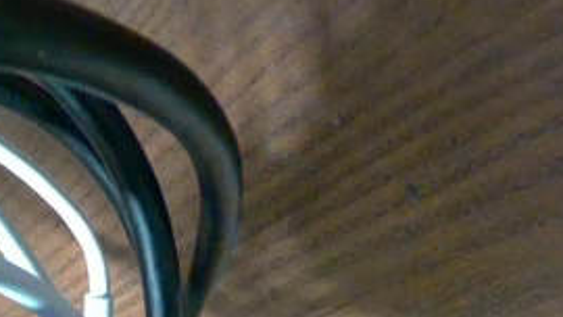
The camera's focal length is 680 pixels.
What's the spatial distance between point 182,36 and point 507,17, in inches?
2.3 inches
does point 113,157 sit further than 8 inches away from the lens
no
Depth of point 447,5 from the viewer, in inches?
4.3 inches
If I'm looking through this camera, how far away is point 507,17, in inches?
4.1 inches
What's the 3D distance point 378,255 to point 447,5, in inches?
1.6 inches
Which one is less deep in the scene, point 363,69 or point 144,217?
point 144,217
